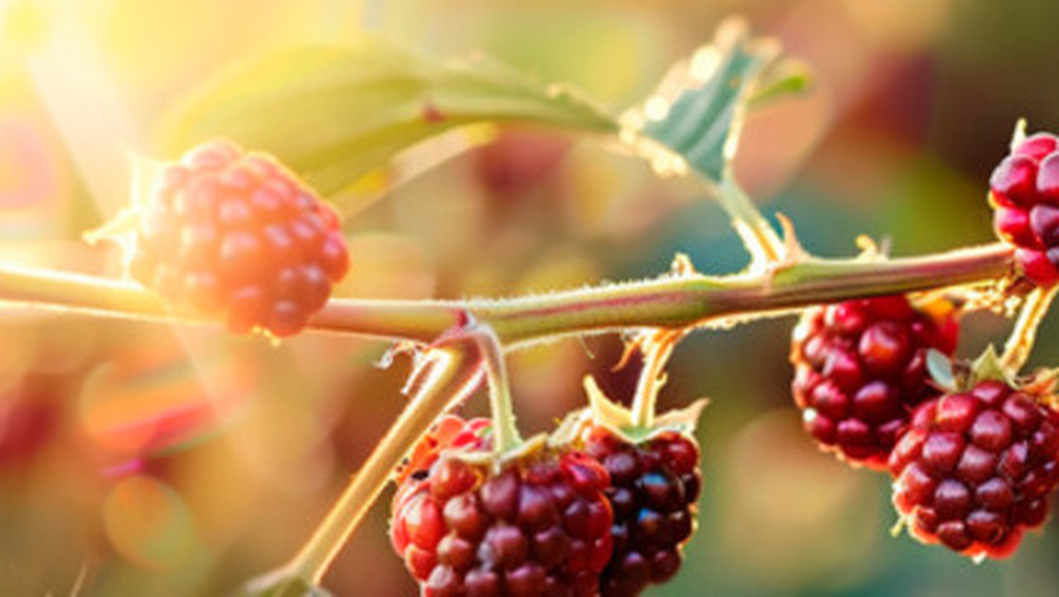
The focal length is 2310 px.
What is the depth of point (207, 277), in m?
0.229
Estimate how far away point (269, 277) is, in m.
0.231
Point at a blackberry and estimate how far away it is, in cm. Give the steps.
Pixel: (237, 240)
Edge pixels: (132, 205), (341, 277)
Apparent span = √((341 - 132)² + (277 - 205)²) = 221 px
Real span ≈ 2.2 cm
Distance from the camera = focal length × real span / apparent span = 2310 × 2.2 / 221 = 23.0 cm
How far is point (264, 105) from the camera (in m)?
0.337
